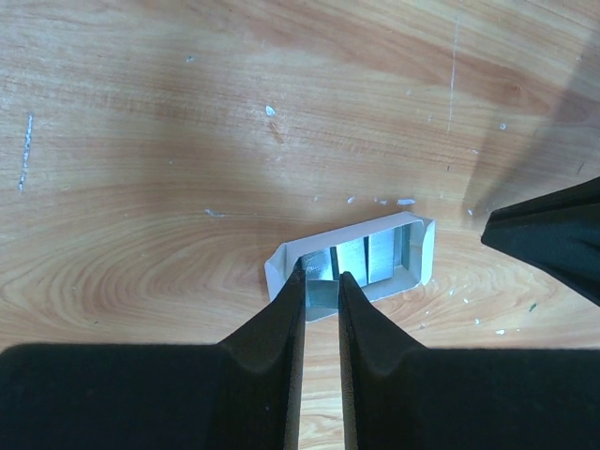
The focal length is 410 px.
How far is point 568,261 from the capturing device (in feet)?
0.52

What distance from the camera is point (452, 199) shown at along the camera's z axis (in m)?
0.18

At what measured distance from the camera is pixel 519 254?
17.1 centimetres

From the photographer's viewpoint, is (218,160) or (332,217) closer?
(218,160)

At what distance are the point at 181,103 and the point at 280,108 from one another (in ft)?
0.10

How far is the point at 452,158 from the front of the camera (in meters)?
0.17

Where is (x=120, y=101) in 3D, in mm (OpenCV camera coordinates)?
(-51, -35, 119)

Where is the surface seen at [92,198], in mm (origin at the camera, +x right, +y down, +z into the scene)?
(-63, -8, 127)

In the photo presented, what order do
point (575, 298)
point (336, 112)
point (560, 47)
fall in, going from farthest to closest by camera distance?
point (575, 298)
point (560, 47)
point (336, 112)

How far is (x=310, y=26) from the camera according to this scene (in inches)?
4.99

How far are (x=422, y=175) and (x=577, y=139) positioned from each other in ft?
0.29

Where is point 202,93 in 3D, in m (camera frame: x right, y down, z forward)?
(-0.029, -0.040, 0.125)

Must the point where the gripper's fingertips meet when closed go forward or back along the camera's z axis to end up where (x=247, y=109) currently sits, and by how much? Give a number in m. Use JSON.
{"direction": "back", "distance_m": 0.018}

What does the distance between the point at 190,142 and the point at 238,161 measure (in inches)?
0.65

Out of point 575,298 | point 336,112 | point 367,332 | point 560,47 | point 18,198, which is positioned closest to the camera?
point 367,332

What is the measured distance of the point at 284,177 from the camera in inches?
5.74

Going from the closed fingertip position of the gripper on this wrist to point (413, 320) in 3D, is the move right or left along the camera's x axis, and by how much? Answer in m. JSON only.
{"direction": "right", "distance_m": 0.050}

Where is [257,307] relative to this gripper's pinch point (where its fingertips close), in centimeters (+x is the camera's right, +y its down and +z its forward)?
(-2.5, 1.4, 1.7)

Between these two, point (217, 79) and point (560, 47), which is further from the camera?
point (560, 47)

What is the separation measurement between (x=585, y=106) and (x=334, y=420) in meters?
0.20

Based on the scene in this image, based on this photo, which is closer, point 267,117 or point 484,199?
point 267,117

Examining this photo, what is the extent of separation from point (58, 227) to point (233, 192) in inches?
2.14

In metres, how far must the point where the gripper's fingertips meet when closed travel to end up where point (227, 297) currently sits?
0.04

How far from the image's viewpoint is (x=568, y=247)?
0.15m

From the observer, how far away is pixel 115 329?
149 mm

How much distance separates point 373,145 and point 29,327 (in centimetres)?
13.4

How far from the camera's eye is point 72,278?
0.445 ft
